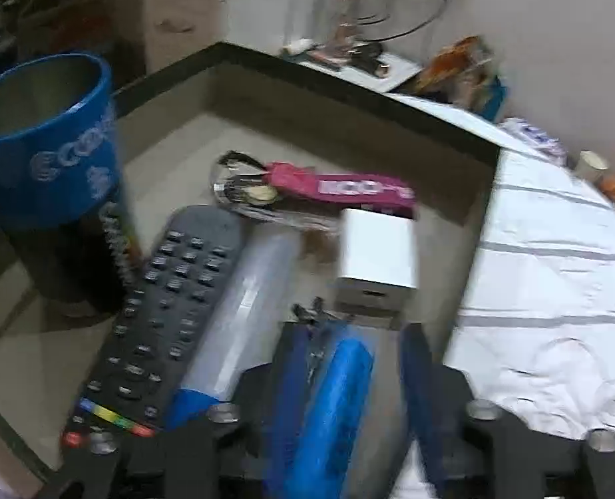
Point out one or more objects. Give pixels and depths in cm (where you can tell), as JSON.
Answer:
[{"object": "magenta strap", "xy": [345, 187], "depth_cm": 25.5}, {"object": "white box", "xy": [378, 260], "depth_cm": 20.6}, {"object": "bright blue marker", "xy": [325, 443]}]

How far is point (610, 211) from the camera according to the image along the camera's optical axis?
308mm

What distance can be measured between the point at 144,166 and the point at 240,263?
0.124 meters

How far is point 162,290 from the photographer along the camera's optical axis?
18.5 centimetres

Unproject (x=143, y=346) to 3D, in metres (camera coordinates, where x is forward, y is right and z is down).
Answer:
(0.166, -0.072, 0.043)

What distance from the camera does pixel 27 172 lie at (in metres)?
0.114

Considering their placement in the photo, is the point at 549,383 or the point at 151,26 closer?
the point at 549,383

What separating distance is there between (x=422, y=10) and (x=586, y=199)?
0.924 metres

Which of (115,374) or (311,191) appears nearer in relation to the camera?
(115,374)

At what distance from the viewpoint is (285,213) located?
0.239m

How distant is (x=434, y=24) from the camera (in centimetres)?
99.3

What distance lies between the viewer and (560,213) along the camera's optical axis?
0.293 metres

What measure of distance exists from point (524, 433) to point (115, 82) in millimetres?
2069

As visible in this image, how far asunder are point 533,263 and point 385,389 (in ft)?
0.488

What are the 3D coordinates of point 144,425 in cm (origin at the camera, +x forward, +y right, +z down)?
(14.6, -6.7, 7.1)

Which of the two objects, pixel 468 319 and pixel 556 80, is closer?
pixel 468 319

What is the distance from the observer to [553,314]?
8.90 inches

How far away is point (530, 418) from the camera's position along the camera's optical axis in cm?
17.9
